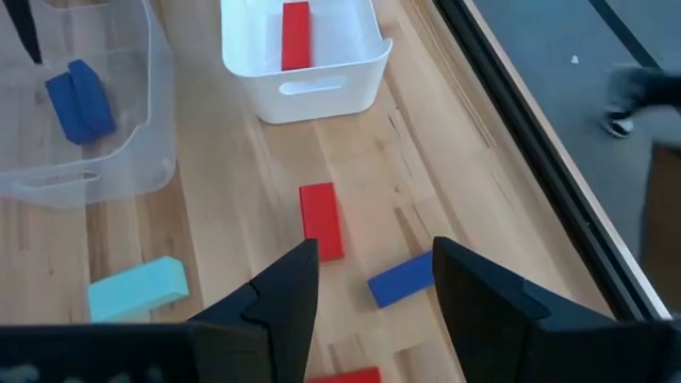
what correction lines the end effector up with the teal block at (150, 285)? horizontal and vertical
Tell me briefly.

Go 16 cm to the left and 10 cm down.

How far into the scene is the red block at (317, 195), counting from the camera? Tell me briefly.

I'd say 29 cm.

Exercise: find the lateral displacement from the fingertips to the red block at (317, 195). Tell me briefly.

Probably 4 cm to the left.

